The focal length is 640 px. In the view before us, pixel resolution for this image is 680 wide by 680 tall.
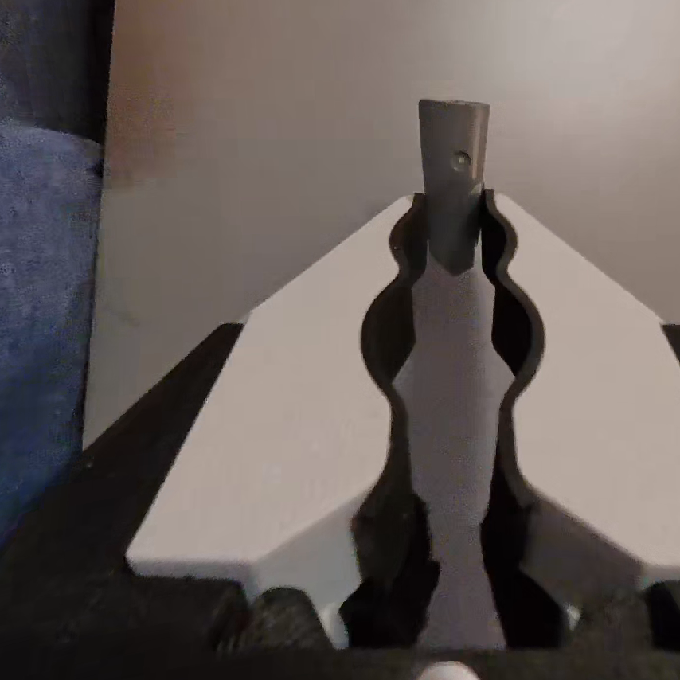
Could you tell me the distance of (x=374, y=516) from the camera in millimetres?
73

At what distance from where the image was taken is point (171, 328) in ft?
0.567

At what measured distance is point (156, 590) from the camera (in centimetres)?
6.8

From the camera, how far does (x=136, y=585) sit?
0.226ft

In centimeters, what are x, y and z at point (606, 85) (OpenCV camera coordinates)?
(7.3, -6.9, 15.8)

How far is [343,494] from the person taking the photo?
7.3 centimetres

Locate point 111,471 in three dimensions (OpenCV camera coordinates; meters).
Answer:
(-0.024, 0.014, 0.080)

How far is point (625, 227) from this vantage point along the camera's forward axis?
0.158 m

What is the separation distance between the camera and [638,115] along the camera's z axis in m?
0.157

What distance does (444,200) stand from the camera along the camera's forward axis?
0.443ft

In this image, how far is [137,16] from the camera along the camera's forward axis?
171mm
